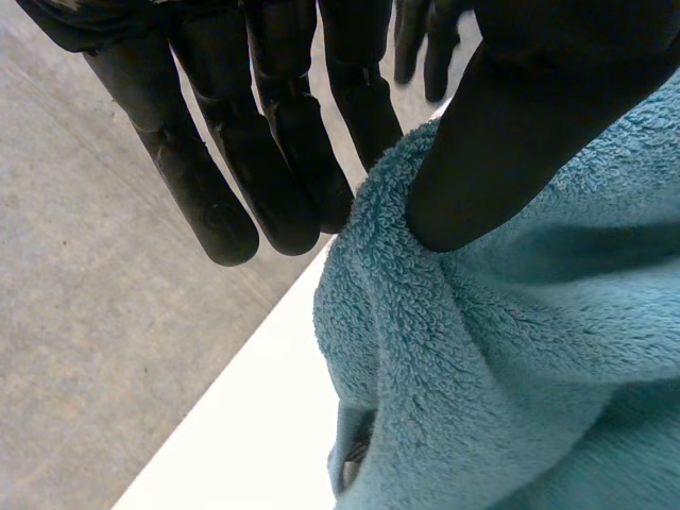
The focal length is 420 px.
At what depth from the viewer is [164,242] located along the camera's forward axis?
0.69 m

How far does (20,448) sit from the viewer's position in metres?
0.58

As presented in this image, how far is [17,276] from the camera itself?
590mm

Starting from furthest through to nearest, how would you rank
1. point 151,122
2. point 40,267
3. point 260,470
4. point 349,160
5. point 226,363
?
point 349,160 → point 226,363 → point 40,267 → point 260,470 → point 151,122

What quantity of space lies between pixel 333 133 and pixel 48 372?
2.110ft

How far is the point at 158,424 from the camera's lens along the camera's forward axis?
671 mm

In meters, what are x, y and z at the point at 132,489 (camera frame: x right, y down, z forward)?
(-0.315, 0.349, 0.624)

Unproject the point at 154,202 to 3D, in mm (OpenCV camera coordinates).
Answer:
(-308, -93, 686)

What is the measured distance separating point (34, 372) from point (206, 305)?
257 mm

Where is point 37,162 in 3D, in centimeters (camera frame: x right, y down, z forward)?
(-44.8, -14.3, 61.0)

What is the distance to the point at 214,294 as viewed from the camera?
28.55 inches

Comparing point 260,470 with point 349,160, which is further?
point 349,160

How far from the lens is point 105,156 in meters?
0.65

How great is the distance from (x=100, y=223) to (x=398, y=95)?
2.206 ft

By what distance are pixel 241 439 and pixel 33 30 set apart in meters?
0.67

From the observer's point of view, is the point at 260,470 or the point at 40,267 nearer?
the point at 260,470

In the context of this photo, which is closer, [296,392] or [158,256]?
[296,392]

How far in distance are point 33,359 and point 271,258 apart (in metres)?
0.39

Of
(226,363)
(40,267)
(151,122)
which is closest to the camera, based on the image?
(151,122)

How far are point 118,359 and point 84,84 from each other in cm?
43.3

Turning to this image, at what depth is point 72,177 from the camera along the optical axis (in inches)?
24.82

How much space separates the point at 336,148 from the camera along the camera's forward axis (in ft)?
2.83

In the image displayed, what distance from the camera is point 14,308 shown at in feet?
1.93
